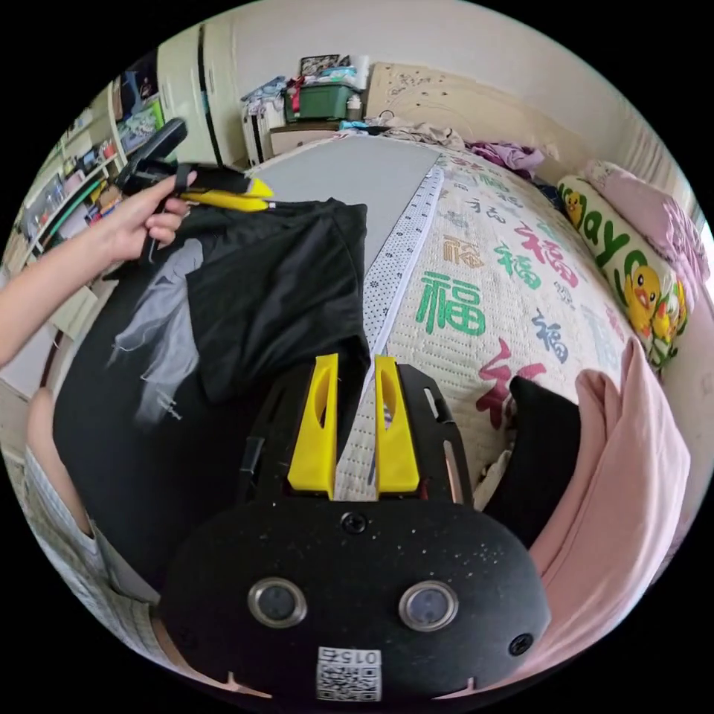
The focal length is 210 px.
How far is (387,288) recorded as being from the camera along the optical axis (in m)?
0.240

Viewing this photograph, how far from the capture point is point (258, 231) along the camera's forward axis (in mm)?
264

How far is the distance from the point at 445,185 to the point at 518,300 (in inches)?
17.36

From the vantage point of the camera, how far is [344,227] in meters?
0.263

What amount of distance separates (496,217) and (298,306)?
21.00 inches

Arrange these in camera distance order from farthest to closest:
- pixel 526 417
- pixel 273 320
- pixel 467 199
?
pixel 467 199 → pixel 273 320 → pixel 526 417

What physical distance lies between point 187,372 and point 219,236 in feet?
0.768

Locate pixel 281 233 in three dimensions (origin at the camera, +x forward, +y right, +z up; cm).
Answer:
(26.1, -10.7, 18.3)

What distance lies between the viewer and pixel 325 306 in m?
0.207

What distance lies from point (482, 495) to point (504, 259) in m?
0.374

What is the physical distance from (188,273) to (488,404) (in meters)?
0.417

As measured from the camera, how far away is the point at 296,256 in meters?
0.238

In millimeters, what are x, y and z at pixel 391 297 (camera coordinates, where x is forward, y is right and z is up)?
(235, 43, 72)

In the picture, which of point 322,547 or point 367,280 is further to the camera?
point 367,280

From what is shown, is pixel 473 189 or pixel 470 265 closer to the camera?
pixel 470 265

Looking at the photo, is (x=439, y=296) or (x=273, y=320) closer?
(x=273, y=320)

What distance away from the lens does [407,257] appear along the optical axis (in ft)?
0.875

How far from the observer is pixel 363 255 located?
24.8 centimetres

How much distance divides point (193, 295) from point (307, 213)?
21.1cm

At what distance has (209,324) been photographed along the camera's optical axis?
19.6 cm

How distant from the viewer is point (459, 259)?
0.924 feet

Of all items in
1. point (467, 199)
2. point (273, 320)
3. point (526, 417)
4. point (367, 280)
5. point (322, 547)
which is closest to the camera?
point (322, 547)

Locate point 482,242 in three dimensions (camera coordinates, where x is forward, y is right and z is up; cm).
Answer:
(31.1, 23.7, 21.7)
